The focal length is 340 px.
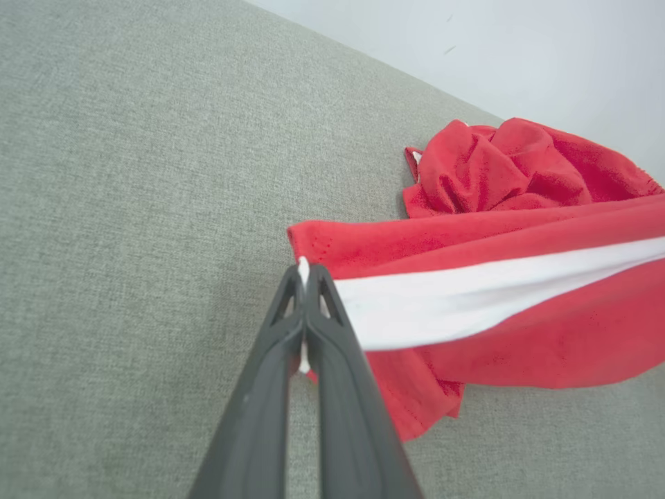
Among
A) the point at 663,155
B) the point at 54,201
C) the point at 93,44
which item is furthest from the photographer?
the point at 663,155

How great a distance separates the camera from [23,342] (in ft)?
0.333

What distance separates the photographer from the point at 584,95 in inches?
25.18

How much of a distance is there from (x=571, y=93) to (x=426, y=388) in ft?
2.323

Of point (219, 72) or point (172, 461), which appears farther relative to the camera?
point (219, 72)

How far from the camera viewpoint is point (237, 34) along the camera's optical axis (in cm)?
24.2

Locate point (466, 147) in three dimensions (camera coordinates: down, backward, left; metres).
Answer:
(-0.065, -0.222, -0.084)

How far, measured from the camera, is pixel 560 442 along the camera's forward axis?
0.201 meters

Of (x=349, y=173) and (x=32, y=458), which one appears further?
(x=349, y=173)

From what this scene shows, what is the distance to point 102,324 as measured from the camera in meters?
0.114

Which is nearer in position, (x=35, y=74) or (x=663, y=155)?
(x=35, y=74)

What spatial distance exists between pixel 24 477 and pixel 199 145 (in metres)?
0.146

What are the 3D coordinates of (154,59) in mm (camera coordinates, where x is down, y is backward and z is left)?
(-111, -184, 104)

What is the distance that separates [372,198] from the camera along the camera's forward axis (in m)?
0.207

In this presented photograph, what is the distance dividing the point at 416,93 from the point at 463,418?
282mm

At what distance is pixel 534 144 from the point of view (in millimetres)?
230

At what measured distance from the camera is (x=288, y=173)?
7.29 inches

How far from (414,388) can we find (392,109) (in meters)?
0.220

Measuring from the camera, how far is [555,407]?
0.209 m

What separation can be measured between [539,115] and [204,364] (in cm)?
75.5

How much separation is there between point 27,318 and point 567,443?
27.2 centimetres

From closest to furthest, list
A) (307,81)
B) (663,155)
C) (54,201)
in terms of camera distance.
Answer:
1. (54,201)
2. (307,81)
3. (663,155)

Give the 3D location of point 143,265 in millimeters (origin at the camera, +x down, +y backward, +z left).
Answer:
(7, -128, 75)
